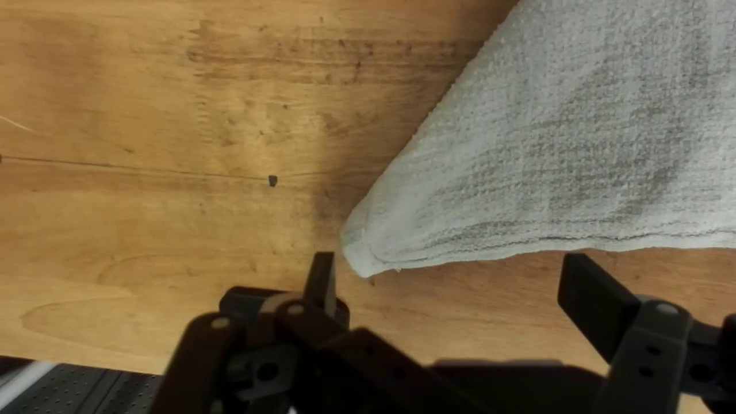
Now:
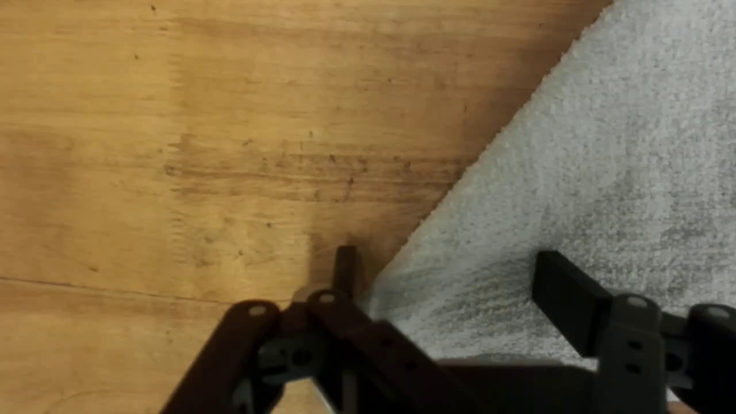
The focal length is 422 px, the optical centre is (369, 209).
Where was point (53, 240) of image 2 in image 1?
[88, 125]
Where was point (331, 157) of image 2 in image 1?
[340, 42]
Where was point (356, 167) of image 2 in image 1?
[363, 50]
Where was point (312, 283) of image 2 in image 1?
[327, 158]
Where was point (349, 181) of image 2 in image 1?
[357, 65]
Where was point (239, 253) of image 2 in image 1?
[260, 133]
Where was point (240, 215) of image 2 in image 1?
[258, 98]
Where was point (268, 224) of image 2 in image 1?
[284, 106]
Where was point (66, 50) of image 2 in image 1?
out of view
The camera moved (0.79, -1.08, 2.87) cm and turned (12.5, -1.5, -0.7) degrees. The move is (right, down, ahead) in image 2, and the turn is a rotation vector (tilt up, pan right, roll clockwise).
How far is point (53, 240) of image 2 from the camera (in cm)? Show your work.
Match in image 1: (88, 125)
Lens distortion: small
Corrected for the turn = (88, 125) rotated by (-12.5, 1.5, 0.7) degrees = (109, 216)
Disparity in x = 109 - 53 = 56 px
Pixels from centre = 109 - 369 = -260 px
Depth = (focal length * move right - pixels from centre * move ahead) / disparity = (422 * 0.79 - (-260) * 2.87) / 56 = (333.38 - (-746.2)) / 56 = 1079.58 / 56 = 19.3 cm
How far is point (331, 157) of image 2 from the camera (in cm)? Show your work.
Match in image 1: (340, 42)
Lens distortion: small
Corrected for the turn = (340, 42) rotated by (-12.5, 1.5, 0.7) degrees = (354, 141)
Disparity in x = 354 - 331 = 23 px
Pixels from centre = 354 - 369 = -15 px
Depth = (focal length * move right - pixels from centre * move ahead) / disparity = (422 * 0.79 - (-15) * 2.87) / 23 = (333.38 - (-43.05)) / 23 = 376.43 / 23 = 16.4 cm
